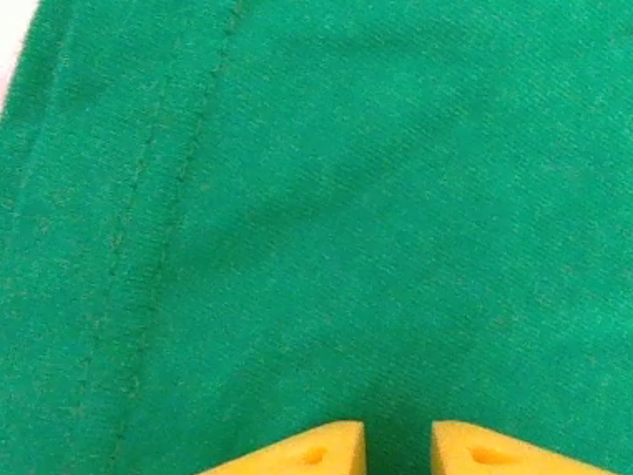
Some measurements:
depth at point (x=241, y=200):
0.093 m
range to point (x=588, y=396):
0.095 m
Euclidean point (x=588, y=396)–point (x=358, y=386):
0.035 m
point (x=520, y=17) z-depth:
0.092 m
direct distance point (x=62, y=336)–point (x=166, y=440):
0.020 m
